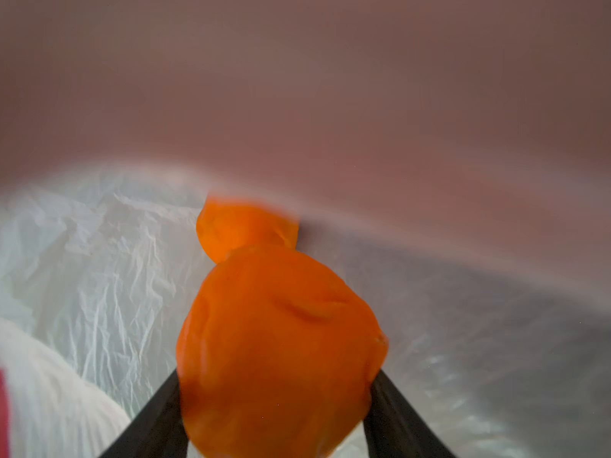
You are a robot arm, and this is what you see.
Q1. How far left or right, up or down, and forward or back must the fingertips move to reach the orange at (232, 224)?
A1. 2.9 cm to the left, 1.8 cm up and 8.1 cm forward

